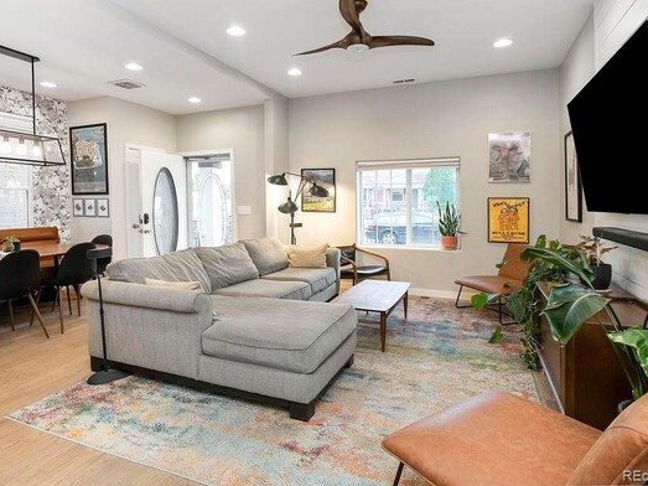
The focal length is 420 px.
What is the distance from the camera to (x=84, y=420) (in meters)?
2.31

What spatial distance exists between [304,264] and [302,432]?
9.70ft

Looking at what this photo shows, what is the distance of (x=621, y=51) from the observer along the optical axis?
6.84 ft

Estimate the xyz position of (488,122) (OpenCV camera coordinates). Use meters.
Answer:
(2.03, -1.49, 5.27)

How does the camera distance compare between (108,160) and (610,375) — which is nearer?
(610,375)

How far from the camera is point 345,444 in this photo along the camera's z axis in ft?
6.98

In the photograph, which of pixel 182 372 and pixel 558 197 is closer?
pixel 182 372

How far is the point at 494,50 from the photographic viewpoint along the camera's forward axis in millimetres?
4396

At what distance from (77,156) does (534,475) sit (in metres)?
6.26

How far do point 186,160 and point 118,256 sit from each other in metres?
1.95

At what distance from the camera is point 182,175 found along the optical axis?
6.60 meters

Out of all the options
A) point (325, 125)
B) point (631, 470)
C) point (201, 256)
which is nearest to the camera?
point (631, 470)

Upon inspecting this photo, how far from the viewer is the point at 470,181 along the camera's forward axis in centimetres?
540

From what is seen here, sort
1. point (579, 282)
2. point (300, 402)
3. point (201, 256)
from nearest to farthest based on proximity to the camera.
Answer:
point (300, 402), point (579, 282), point (201, 256)

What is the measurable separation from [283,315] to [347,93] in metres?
4.04

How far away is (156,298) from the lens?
261 cm

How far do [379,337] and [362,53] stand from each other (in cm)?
290

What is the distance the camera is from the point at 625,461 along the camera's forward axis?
0.91m

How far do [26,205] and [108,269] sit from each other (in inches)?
131

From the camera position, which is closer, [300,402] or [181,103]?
[300,402]

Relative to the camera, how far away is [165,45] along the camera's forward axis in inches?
149

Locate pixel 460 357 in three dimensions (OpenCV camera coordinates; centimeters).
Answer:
(107, 91, 336)

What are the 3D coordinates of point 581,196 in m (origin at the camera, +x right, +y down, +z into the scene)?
(2.41, -0.44, 4.04)
